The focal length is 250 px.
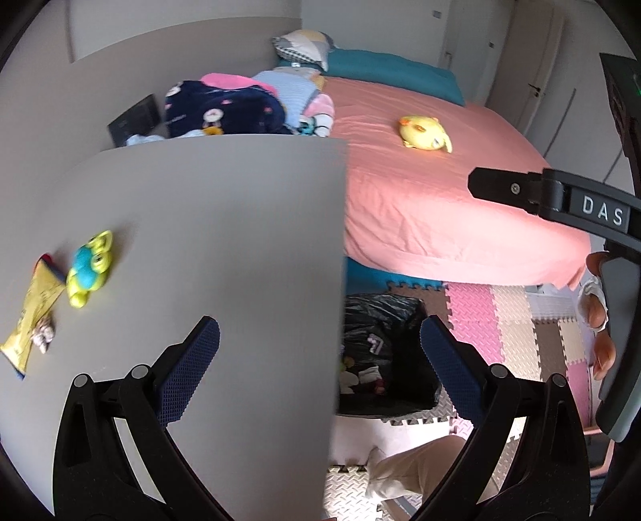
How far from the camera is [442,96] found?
139.9 cm

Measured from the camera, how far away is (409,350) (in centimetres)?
75.6

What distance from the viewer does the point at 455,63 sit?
2.501 meters

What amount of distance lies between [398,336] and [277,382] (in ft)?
2.519

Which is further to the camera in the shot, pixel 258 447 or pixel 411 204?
pixel 411 204

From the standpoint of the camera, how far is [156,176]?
0.835 ft

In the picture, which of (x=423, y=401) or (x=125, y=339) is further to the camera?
(x=423, y=401)

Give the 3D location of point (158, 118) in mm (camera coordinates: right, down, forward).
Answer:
(-427, -358, 464)

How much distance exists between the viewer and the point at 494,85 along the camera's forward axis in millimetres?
2048

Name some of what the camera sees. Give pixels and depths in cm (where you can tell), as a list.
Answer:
- black-bagged bin [385, 353]: 84.0 cm
- yellow snack wrapper [30, 317]
- small crumpled scrap [43, 336]
- green-and-blue toy [88, 269]

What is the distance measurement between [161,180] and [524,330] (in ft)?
4.845

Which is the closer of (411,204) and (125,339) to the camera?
(125,339)

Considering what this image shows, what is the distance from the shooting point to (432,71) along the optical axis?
136.4 centimetres

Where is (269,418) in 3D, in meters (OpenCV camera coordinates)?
(-0.032, 0.099, 0.125)

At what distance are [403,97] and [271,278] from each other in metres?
1.603

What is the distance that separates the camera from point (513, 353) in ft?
2.745

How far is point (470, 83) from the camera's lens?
2680 mm

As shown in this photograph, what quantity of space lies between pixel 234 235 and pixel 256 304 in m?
0.070
